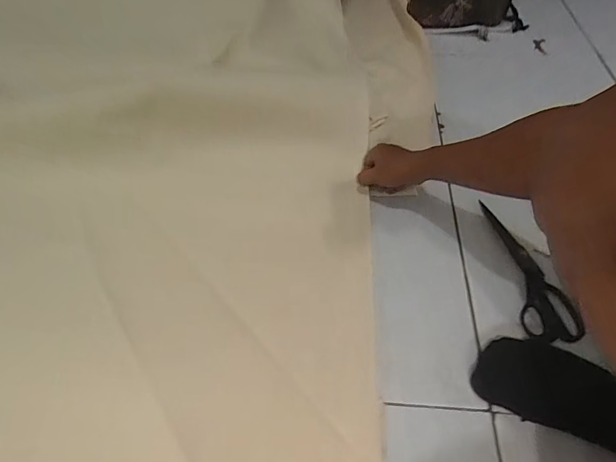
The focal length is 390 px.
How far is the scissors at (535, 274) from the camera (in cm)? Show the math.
Opposite edges: (479, 206), (584, 325)
True size parallel to the image plane ≈ 23.8 cm
Size in the image = √((584 − 479)² + (325 − 206)²) = 159 px
Distance from the camera = focal length × true size ÷ size in the image = 390 × 23.8 ÷ 159 = 58.4 cm
